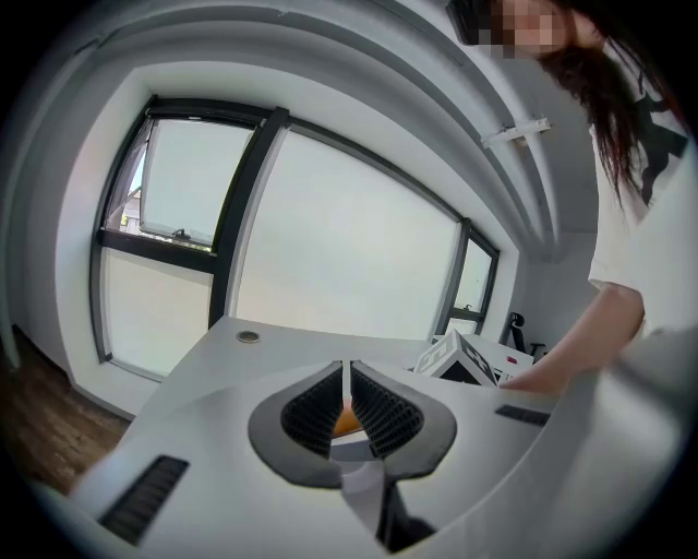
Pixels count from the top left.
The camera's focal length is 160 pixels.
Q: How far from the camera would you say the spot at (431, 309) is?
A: about 52.8 inches
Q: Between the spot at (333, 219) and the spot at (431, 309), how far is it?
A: about 43.3 inches
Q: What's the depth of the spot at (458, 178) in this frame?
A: about 32.5 inches
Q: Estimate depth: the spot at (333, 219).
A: about 35.8 inches
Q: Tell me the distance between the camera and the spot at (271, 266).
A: about 32.5 inches
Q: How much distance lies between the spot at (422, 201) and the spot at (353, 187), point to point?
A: about 22.5 inches
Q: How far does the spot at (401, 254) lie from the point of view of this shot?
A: about 44.3 inches
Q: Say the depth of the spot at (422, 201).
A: about 44.5 inches
